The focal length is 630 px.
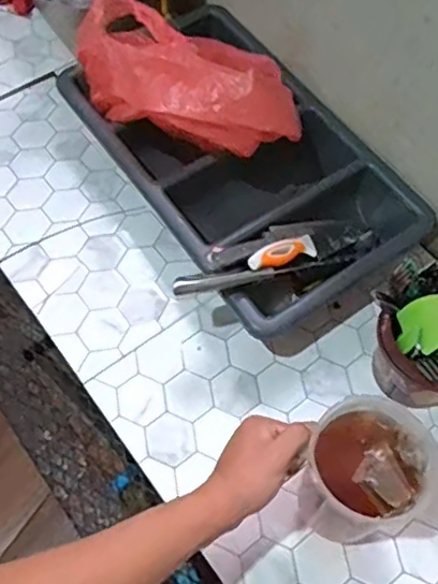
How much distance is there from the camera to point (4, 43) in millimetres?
1062

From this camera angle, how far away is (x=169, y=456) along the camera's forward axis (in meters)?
0.752

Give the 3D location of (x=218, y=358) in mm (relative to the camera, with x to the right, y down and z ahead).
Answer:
(-1, 85, 811)

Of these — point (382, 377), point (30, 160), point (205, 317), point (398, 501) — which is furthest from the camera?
point (30, 160)

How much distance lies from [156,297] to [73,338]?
0.120m

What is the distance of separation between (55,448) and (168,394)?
0.486ft

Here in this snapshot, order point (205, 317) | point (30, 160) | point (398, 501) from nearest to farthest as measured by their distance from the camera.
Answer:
point (398, 501) < point (205, 317) < point (30, 160)

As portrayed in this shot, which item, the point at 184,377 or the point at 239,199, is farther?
the point at 239,199

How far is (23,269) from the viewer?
868mm

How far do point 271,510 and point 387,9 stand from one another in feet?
1.998

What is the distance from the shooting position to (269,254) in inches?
29.48

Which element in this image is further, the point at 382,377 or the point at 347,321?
the point at 347,321

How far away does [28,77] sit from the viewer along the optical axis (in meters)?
1.041

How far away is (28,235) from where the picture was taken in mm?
888

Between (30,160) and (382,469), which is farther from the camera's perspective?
(30,160)

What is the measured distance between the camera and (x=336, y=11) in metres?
0.809

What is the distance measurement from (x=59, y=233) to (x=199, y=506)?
0.496m

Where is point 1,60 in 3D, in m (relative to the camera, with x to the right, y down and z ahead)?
(-0.360, -0.384, 1.048)

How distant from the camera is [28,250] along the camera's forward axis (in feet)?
2.882

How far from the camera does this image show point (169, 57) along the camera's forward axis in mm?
744

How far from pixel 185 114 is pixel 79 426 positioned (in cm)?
40.1

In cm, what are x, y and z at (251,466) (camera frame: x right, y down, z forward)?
(2.9, 15.2, 54.7)

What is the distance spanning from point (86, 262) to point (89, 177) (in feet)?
0.491
